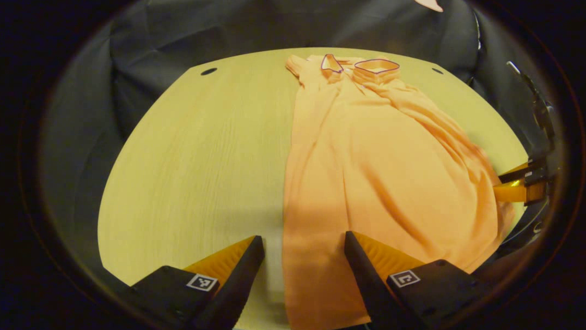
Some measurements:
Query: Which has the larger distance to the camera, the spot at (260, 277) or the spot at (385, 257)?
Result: The spot at (260, 277)
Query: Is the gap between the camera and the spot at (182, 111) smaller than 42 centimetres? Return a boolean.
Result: True
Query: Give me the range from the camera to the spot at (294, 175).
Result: 19.5 centimetres
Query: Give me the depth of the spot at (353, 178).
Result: 18.4 centimetres
